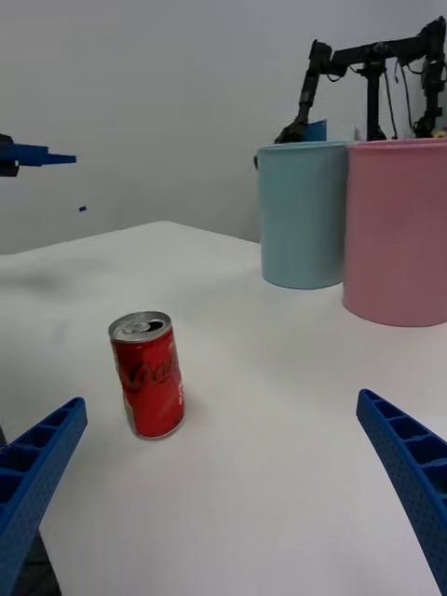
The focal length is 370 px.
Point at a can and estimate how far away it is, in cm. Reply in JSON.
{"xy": [150, 376], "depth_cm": 29.4}
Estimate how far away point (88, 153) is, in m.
1.44
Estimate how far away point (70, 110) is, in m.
1.35
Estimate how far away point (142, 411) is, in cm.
30.7
